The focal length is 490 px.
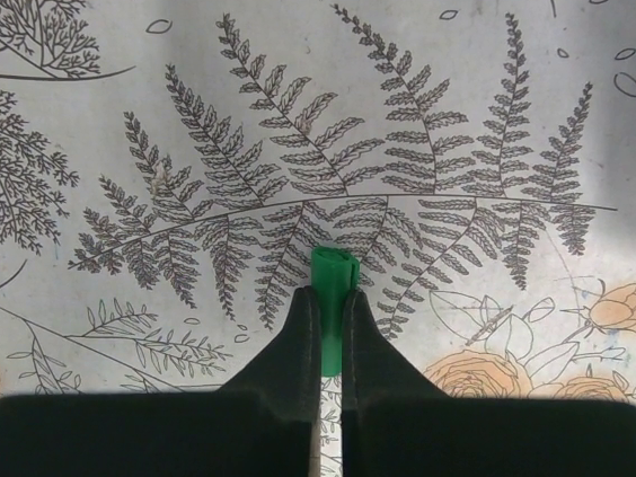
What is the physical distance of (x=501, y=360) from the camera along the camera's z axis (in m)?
0.157

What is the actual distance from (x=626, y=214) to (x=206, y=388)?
0.475 ft

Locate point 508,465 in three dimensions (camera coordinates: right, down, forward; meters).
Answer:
(0.012, 0.014, 0.030)

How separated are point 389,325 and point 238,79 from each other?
86 millimetres

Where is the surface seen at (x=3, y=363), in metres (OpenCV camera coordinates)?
(-0.109, 0.043, 0.172)

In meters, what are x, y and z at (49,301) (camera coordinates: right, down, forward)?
(-0.087, 0.020, 0.160)

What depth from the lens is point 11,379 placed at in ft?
0.572

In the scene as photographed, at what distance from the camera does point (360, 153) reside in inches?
5.25

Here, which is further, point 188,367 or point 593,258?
point 188,367

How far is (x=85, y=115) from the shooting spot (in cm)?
13.6

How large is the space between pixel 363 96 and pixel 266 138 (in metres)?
0.029

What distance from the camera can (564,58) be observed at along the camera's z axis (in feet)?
0.392

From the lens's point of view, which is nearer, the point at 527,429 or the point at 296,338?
the point at 527,429

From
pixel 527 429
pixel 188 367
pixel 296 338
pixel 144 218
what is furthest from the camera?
pixel 188 367

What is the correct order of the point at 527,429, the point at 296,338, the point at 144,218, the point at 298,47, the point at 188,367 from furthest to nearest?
the point at 188,367
the point at 144,218
the point at 298,47
the point at 296,338
the point at 527,429

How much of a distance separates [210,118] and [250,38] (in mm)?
24

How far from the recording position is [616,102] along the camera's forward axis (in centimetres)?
12.3

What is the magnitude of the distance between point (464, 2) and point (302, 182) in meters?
0.062

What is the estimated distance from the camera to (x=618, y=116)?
124 millimetres

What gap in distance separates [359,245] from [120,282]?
76 mm

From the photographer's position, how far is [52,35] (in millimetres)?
128

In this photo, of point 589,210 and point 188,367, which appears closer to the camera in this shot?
point 589,210

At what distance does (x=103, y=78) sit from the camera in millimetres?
131
